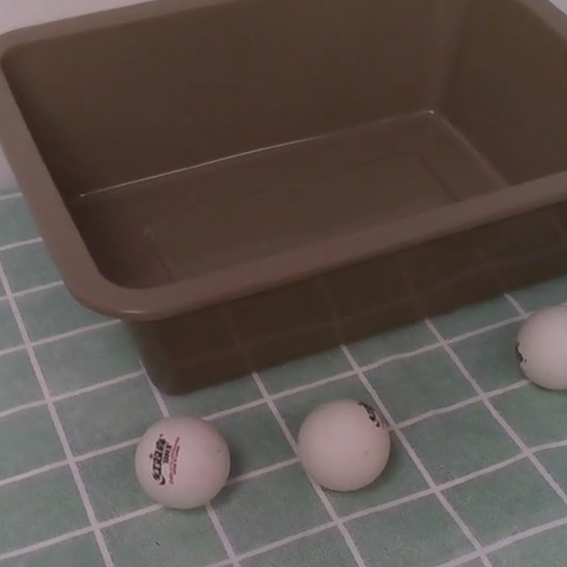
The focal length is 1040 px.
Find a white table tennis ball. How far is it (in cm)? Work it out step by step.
Position in the image: (344, 441)
Edges: (298, 445), (390, 445)
Apparent size = 390 - 298 = 92 px
Physical size ≈ 3.9 cm
Depth = focal length · physical size / apparent size = 1040 · 3.9 / 92 = 44.1 cm
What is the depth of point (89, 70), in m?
0.549
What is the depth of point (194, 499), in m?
0.427
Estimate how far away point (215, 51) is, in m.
0.572
